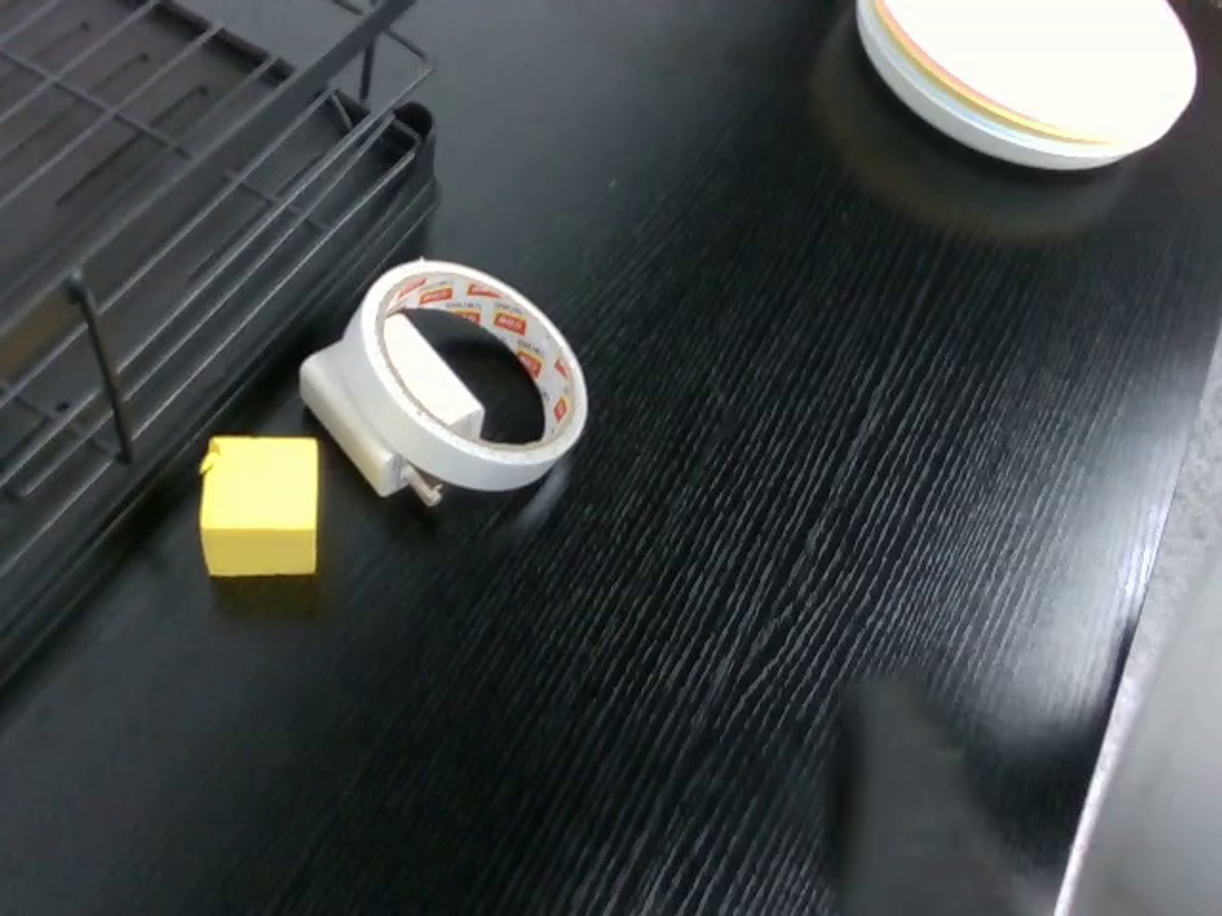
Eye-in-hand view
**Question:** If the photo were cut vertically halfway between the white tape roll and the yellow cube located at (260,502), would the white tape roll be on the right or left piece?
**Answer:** Right.

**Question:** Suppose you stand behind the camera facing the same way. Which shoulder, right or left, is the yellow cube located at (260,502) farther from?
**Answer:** Right.

